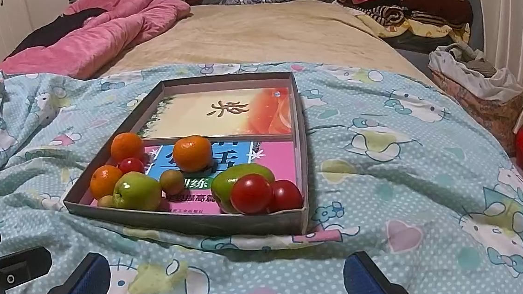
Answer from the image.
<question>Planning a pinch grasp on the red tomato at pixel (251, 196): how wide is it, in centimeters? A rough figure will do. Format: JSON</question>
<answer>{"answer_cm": 3}</answer>
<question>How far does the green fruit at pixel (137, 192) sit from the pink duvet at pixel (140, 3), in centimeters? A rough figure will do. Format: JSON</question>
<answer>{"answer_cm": 152}</answer>
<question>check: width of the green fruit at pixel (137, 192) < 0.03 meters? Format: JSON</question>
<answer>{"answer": false}</answer>
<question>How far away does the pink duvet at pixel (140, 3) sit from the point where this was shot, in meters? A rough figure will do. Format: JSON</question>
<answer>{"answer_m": 1.33}</answer>
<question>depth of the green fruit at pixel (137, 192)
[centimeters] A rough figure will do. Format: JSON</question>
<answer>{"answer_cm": 23}</answer>
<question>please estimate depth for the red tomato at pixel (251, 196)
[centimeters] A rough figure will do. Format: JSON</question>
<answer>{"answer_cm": 20}</answer>
